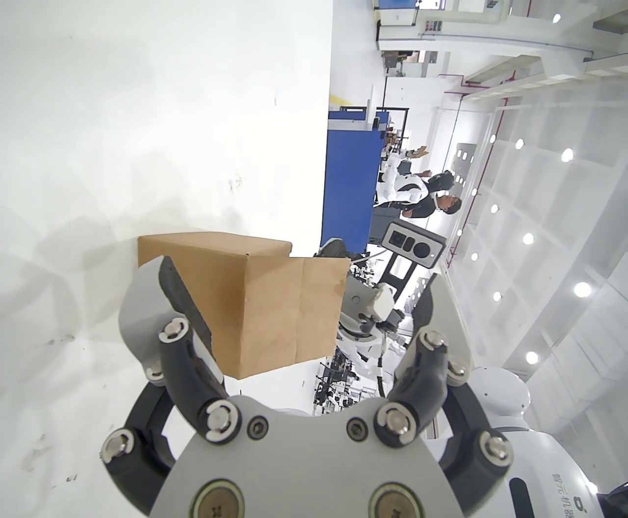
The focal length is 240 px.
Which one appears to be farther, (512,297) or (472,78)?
(472,78)

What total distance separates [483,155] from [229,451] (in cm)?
844.7

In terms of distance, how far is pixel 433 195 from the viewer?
243.8 centimetres

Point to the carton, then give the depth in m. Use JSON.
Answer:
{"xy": [275, 303], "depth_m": 0.145}

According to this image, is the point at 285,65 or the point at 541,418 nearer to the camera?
the point at 285,65

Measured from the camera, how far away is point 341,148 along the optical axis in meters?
1.061

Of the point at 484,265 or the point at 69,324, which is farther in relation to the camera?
the point at 484,265

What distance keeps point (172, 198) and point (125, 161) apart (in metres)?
0.041

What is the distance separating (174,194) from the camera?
0.174 meters

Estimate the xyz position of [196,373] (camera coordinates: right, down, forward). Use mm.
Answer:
(-32, 32, 68)

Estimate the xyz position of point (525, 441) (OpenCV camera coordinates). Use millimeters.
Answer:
(376, 301, 360)

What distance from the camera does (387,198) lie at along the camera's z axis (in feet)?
7.480

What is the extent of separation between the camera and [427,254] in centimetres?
25.5

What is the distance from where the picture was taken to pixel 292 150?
37.7 centimetres

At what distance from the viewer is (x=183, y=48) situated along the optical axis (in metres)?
0.155

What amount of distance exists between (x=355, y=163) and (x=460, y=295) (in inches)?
281.55

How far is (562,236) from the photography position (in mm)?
3967

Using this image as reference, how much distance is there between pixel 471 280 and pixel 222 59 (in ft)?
25.399
